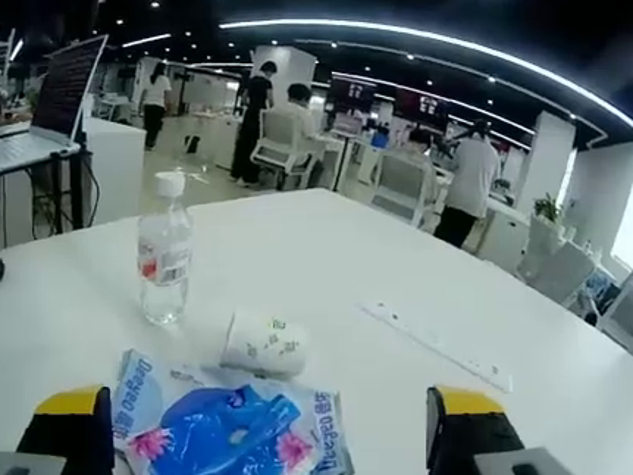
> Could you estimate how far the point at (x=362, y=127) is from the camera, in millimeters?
3618 mm
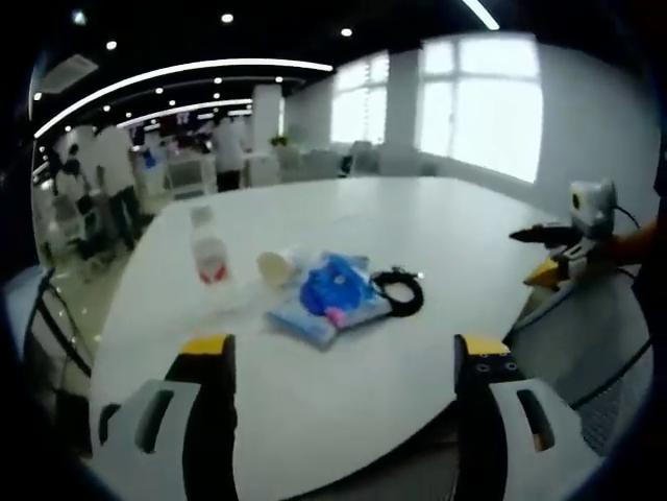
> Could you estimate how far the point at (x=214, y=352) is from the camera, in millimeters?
81 mm
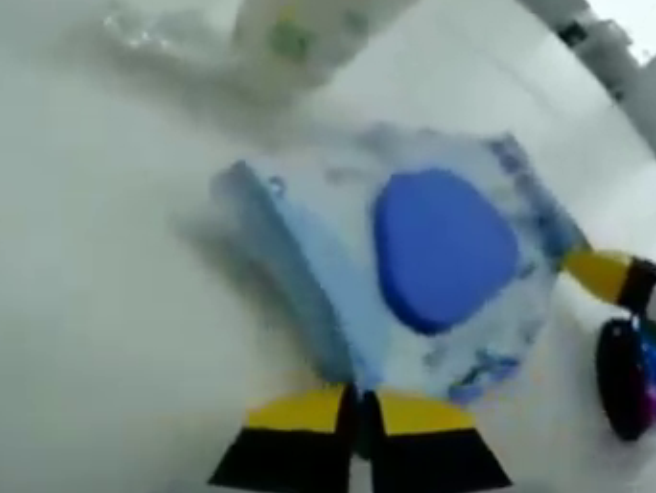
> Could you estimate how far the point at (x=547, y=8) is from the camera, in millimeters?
1125 mm
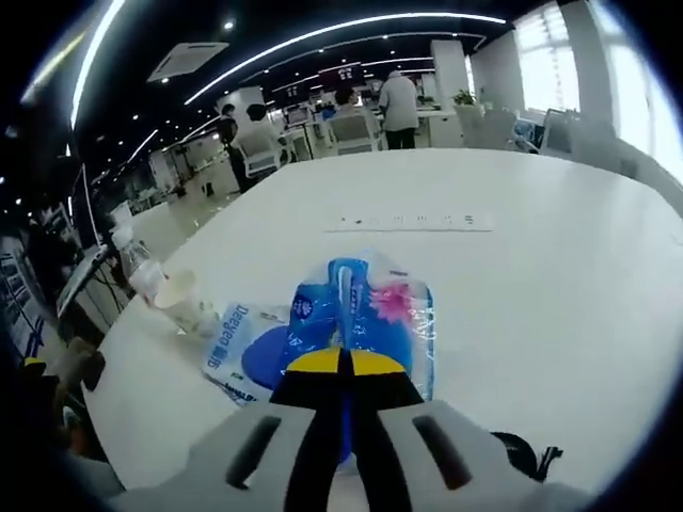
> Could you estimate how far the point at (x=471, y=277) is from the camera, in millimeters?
248 mm
